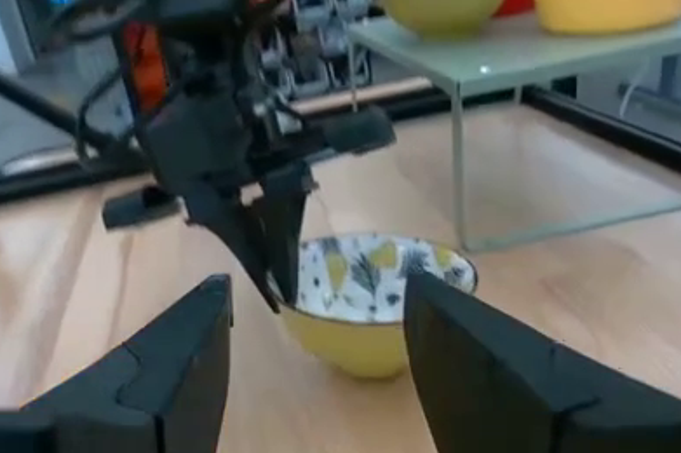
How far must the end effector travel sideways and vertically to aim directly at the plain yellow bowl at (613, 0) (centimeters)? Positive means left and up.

-23.4, 4.8

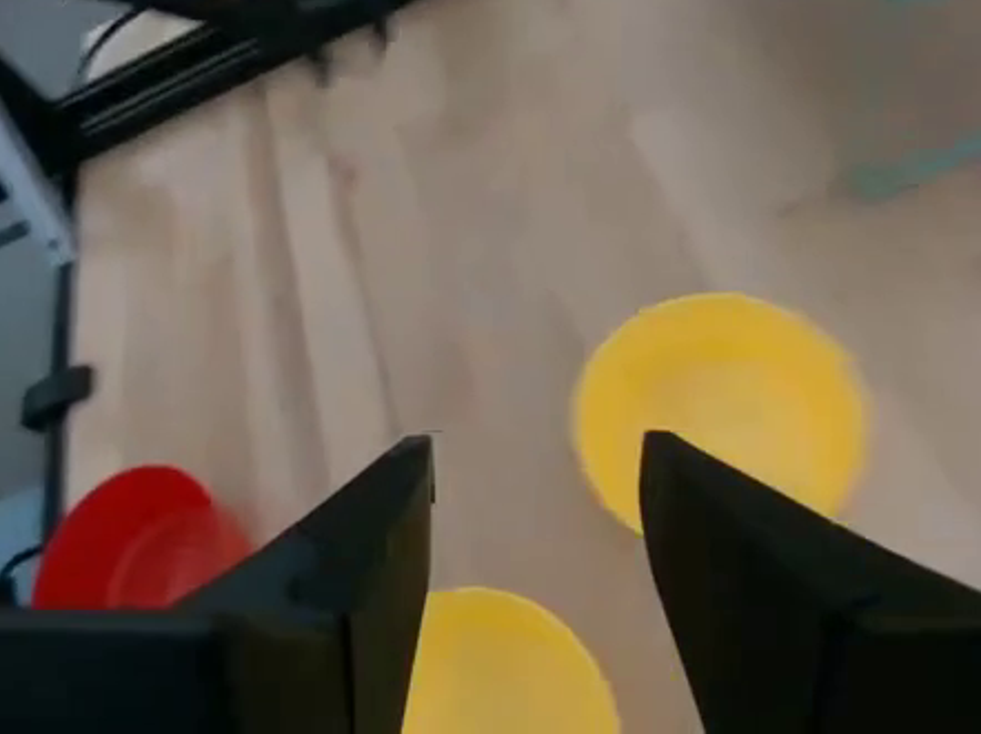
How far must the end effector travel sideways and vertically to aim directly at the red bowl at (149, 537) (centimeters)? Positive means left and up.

19.4, -20.3

